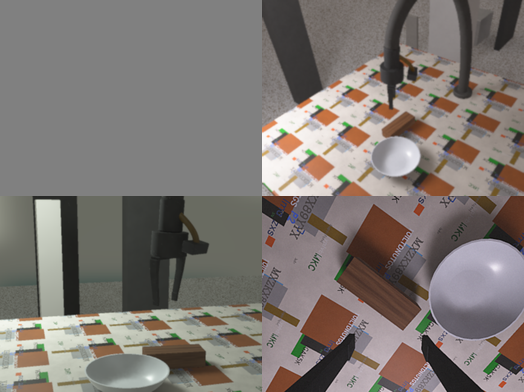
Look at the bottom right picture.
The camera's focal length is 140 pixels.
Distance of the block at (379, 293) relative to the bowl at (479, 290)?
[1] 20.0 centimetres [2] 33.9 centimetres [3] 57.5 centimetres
[1]
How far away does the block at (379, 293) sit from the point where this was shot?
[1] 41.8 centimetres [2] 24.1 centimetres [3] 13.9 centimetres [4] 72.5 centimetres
[2]
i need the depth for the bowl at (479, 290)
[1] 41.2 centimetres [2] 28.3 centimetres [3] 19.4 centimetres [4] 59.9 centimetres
[2]
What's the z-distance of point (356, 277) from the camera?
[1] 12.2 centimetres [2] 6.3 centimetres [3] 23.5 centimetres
[3]
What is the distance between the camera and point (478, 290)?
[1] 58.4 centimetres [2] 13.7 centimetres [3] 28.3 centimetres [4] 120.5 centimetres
[3]
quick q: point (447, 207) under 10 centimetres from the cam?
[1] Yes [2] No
[2]
